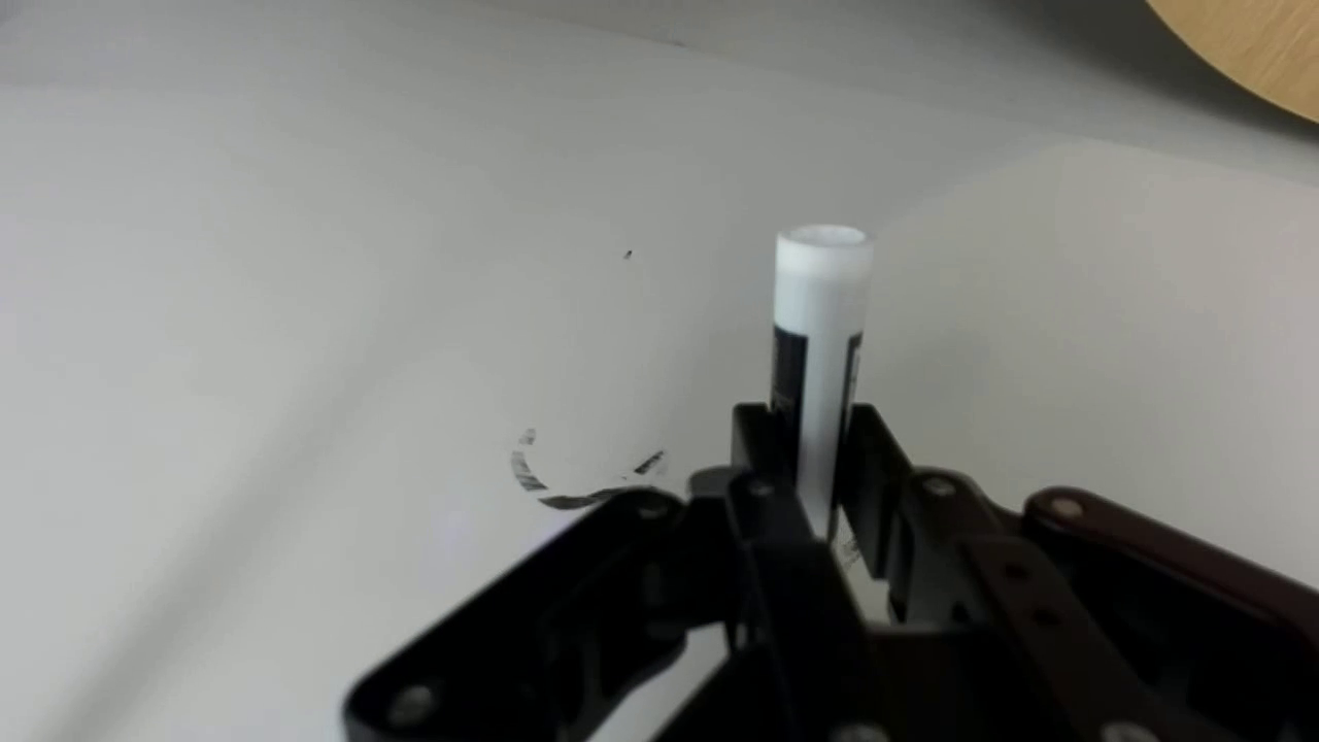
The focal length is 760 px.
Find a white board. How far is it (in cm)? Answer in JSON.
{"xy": [308, 308], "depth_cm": 27.8}
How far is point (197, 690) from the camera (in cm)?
18.4
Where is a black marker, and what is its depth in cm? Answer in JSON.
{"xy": [823, 284], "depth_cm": 14.1}
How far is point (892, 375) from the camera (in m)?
0.297
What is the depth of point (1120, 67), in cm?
66.1
